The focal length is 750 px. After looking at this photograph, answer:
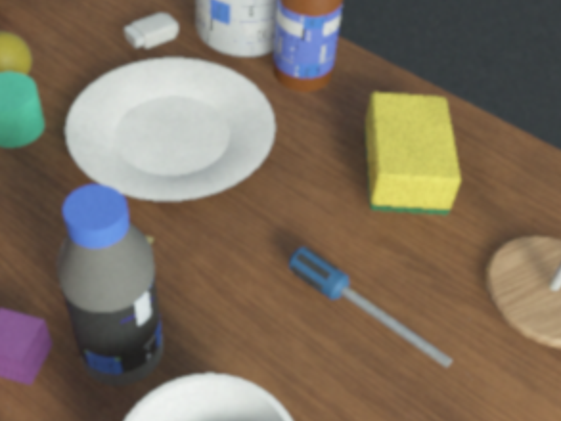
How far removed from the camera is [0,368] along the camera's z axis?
43.9 cm

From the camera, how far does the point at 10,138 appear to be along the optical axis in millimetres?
566

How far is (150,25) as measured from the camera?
65.9cm

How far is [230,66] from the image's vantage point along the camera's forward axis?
25.70 inches

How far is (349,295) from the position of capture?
19.19 inches

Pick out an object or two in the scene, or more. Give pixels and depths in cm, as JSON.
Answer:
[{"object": "cylinder", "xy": [8, 110], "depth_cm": 54.7}, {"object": "ball", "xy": [2, 54], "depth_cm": 58.7}]

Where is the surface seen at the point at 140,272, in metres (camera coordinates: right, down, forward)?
(-0.072, 0.032, 0.386)

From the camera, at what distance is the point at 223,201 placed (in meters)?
0.550

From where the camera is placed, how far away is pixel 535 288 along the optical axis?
0.507 meters

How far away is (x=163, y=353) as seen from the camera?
466mm
